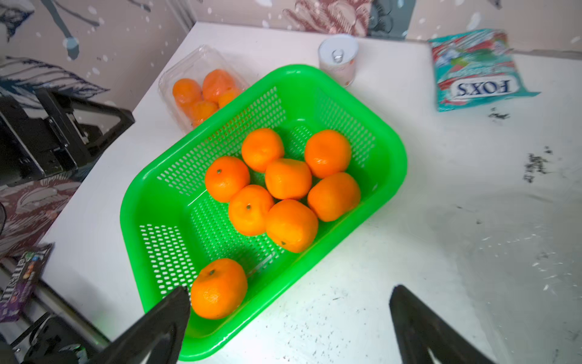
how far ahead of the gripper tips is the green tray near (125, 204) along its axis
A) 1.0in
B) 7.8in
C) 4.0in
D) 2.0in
B)
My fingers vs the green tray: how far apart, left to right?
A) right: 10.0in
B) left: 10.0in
B)
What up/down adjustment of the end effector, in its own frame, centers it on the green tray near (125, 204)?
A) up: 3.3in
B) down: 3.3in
B)
